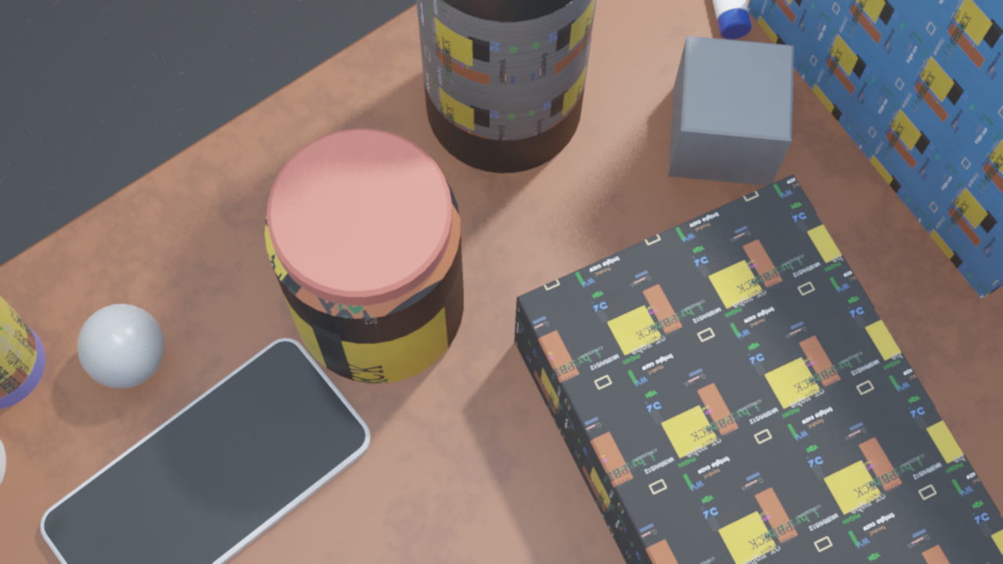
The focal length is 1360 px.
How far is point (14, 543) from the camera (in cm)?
67.8
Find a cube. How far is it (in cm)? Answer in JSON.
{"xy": [731, 110], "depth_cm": 70.5}
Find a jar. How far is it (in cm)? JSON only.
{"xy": [367, 254], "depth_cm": 60.0}
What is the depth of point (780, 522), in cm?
61.6
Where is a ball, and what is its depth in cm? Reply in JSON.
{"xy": [121, 345], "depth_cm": 67.2}
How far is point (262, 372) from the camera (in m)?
0.702
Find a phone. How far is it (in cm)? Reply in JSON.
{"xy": [215, 469], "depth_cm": 68.4}
